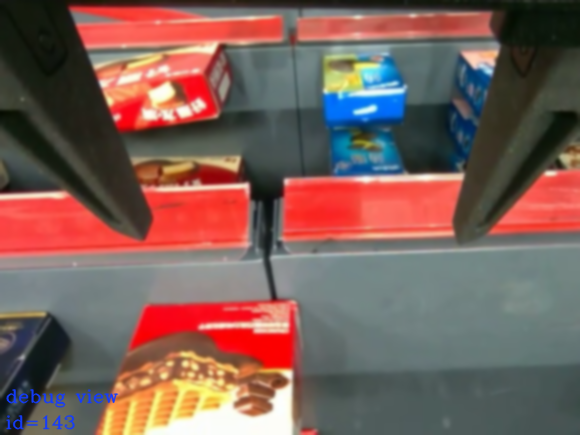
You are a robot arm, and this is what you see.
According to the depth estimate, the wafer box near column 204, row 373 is 21 cm from the camera.
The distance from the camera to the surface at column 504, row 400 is 30 cm.
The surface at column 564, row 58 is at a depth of 6 cm.
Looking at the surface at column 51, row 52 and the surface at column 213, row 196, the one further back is the surface at column 213, row 196.
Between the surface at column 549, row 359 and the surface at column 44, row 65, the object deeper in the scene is the surface at column 549, row 359.
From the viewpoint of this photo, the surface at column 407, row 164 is 60 cm away.
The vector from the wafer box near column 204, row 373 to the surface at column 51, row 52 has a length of 17 cm.
